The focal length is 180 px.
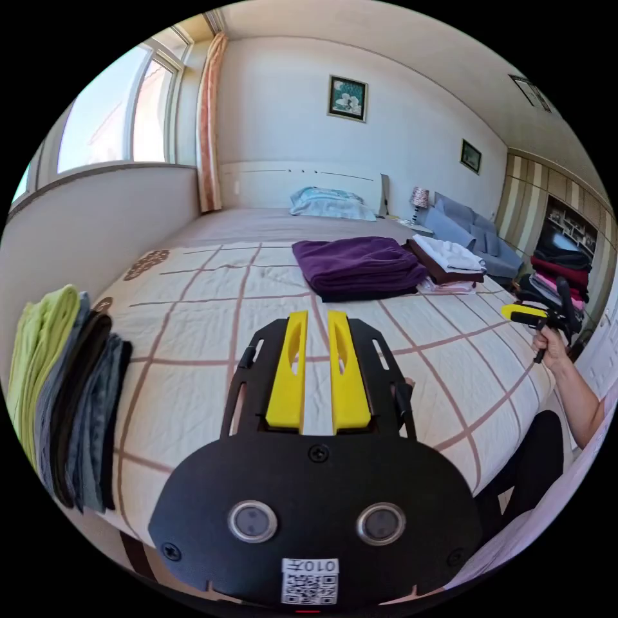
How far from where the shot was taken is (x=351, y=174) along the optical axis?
181.0 cm

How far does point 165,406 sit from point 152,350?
0.515 ft

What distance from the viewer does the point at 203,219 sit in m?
1.359

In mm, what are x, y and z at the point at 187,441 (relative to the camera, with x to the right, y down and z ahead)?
(-186, 189, 190)

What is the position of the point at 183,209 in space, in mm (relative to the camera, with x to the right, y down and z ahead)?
(-1120, -920, 1173)

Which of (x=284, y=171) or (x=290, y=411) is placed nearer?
(x=290, y=411)

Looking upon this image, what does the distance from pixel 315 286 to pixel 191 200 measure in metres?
1.757

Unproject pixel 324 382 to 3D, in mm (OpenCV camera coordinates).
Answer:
(22, 117, 303)

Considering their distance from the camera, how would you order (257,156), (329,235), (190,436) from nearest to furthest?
(190,436)
(329,235)
(257,156)

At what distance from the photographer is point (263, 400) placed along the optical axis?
0.068 m

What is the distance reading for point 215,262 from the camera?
25.45 inches

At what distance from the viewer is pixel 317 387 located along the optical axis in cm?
29.3

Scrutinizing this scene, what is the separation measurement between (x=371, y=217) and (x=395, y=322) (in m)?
1.667

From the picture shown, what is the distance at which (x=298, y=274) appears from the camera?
595 millimetres

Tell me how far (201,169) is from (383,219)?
6.842 ft

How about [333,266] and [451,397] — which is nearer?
[451,397]

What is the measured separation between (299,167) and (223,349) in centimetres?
224.7

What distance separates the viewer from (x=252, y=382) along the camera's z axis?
7.5 cm

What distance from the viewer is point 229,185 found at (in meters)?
1.650

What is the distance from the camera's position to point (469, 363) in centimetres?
33.3

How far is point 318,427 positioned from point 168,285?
629mm

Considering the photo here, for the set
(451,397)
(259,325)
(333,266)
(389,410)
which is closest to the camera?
(389,410)

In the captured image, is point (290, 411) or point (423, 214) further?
point (423, 214)
